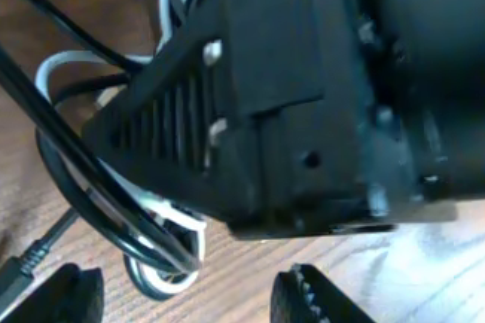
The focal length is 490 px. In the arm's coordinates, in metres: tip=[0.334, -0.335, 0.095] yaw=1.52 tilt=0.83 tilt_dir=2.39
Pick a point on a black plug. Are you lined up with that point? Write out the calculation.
Black plug: pixel (2, 290)
Spot straight below the gripper: (27, 243)
Offset right in the picture ≈ -0.008 m
Offset up in the picture ≈ -0.015 m
Picture right, in the arm's axes = (cos(yaw), sin(yaw)) = (cos(1.52), sin(1.52)) = (0.051, 0.999)
Picture up, in the arm's axes = (-sin(yaw), cos(yaw)) = (-0.999, 0.051)
Move = offset right × picture right + offset up × picture up = -0.008 × (0.051, 0.999) + (-0.015) × (-0.999, 0.051) = (0.015, -0.009) m
New position = tip + move = (0.334, -0.335) + (0.015, -0.009) = (0.349, -0.344) m
Length of the move = √(0.015² + (-0.009)²) = 0.017 m
Lined up (within 0.02 m)? 0.017 < 0.02, so yes
